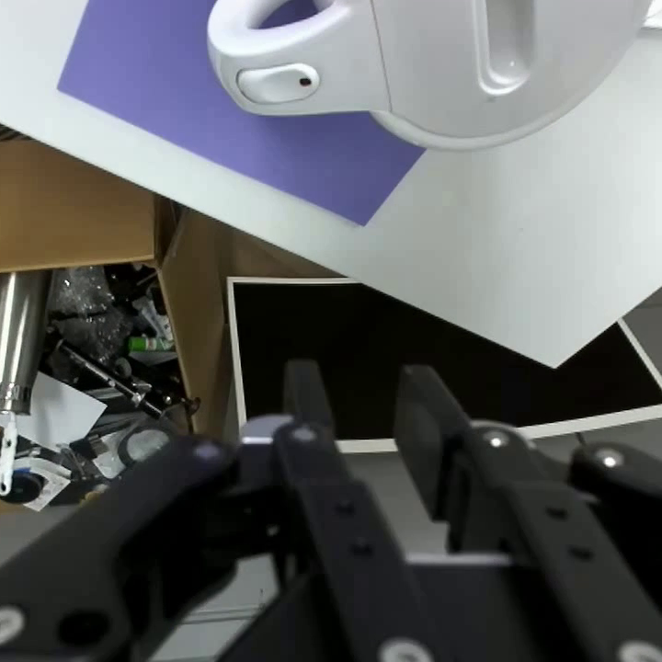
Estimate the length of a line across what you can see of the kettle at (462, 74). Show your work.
Actual size ≈ 16.5 cm
Edges: (216, 74), (607, 74)
Size in pixels = 607 - 216 = 391 px
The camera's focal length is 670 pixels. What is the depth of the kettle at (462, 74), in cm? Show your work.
Distance from the camera = focal length · actual size / size in pixels = 670 · 16.5 / 391 = 28.3 cm
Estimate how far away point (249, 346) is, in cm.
131.4
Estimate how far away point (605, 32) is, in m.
0.267
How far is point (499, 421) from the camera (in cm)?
113.9
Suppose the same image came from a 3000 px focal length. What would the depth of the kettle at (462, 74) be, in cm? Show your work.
Distance from the camera = focal length · actual size / size in pixels = 3000 · 16.5 / 391 = 126.6 cm
